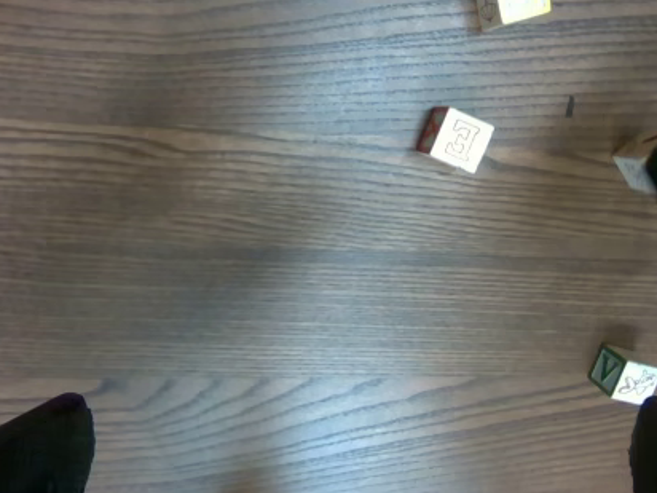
> Point (515, 324): less than 70 cm from camera?
yep
> At what distance from the camera does point (554, 45) appear? Tell me briefly.
Somewhere near 31.7 cm.
> What's the range from the camera to point (528, 130)? Tell me briefly.
The camera is 32.9 cm from point (528, 130).
